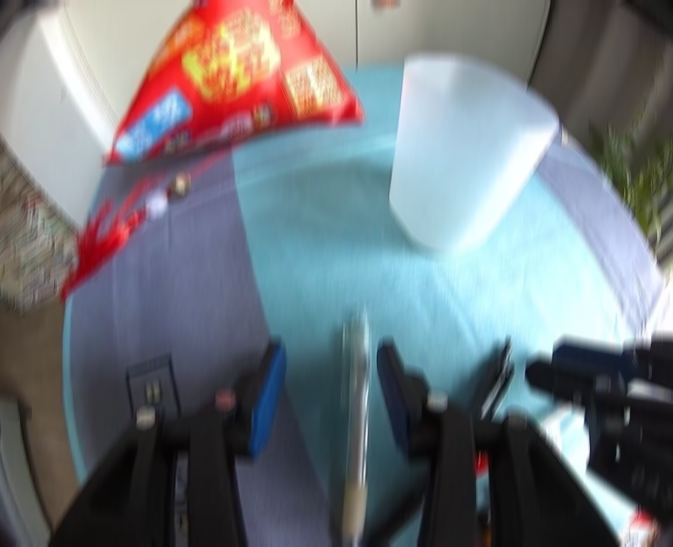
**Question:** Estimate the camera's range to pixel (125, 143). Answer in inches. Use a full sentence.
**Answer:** Pixel (125, 143) has a depth from the camera of 5.1 inches.

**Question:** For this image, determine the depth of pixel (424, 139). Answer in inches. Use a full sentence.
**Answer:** Along the camera's viewing axis, pixel (424, 139) is 4.2 inches out.

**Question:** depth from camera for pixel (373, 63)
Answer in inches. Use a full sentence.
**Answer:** In this image, the depth of pixel (373, 63) is roughly 18.0 inches.

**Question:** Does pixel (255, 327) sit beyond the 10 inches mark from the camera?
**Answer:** nope

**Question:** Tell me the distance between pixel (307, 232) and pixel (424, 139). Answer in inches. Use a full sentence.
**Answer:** Pixel (424, 139) lies at a distance from pixel (307, 232) of about 3.5 inches.

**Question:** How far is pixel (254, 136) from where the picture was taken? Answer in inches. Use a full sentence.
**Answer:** The photo places pixel (254, 136) at a depth of 8.6 inches.

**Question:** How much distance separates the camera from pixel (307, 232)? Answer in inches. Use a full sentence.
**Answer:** The photo places pixel (307, 232) at a depth of 6.6 inches.

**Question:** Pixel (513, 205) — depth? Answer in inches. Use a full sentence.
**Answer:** The range from the camera to pixel (513, 205) is 7.0 inches.

